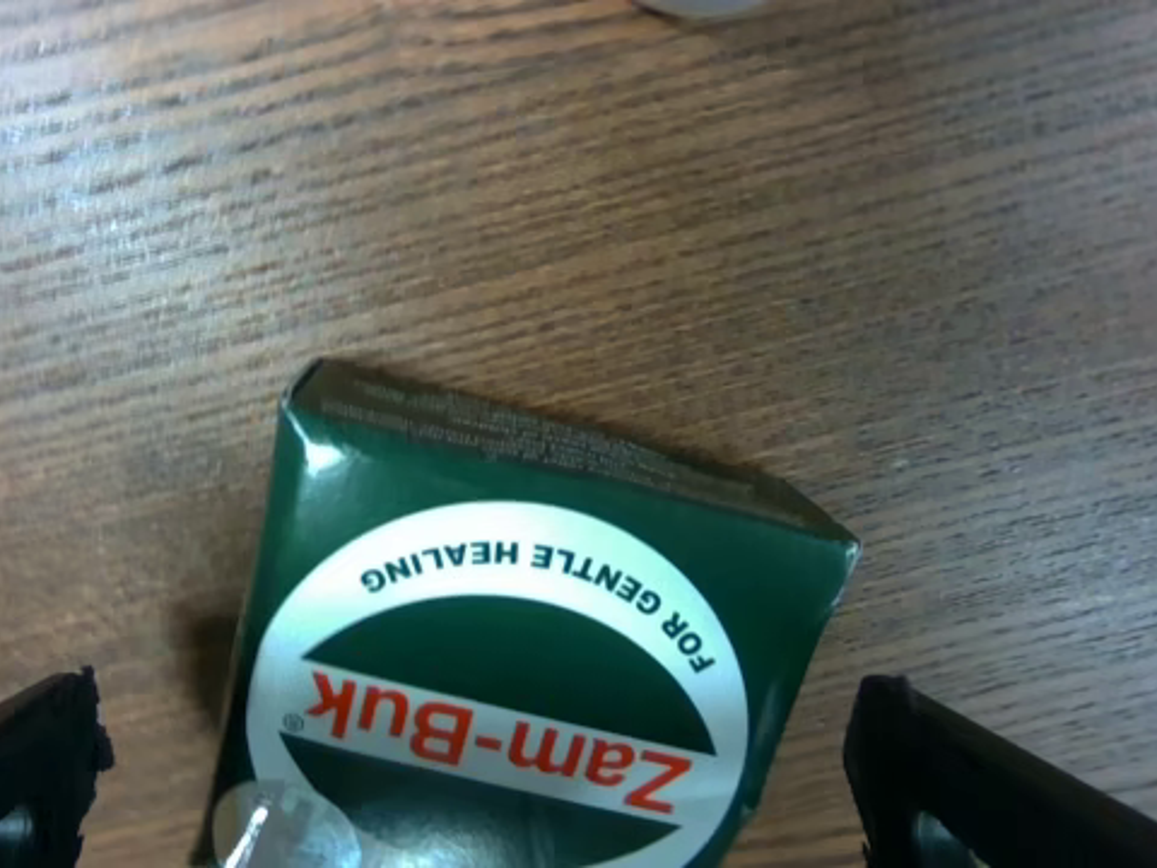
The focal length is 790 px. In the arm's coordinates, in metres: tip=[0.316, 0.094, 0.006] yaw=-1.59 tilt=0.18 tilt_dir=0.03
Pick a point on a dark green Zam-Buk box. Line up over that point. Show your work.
Dark green Zam-Buk box: at (526, 676)
Spot straight below the gripper: (472, 712)
Offset right in the image ≈ 0.007 m
Offset up in the image ≈ 0.011 m
Image right, in the arm's axes = (cos(yaw), sin(yaw)) = (cos(-1.59), sin(-1.59)) = (-0.019, -1.000)
Image up, in the arm's axes = (-sin(yaw), cos(yaw)) = (1.000, -0.019)
Move = offset right · image right + offset up · image up = 0.007 · (-0.019, -1.000) + 0.011 · (1.000, -0.019) = (0.011, -0.007) m
Goal = tip + move = (0.316, 0.094) + (0.011, -0.007) = (0.327, 0.087) m
Distance to move = √(0.011² + (-0.007)²) = 0.013 m
Lined up already (within 0.02 m)? 0.013 < 0.02, so yes
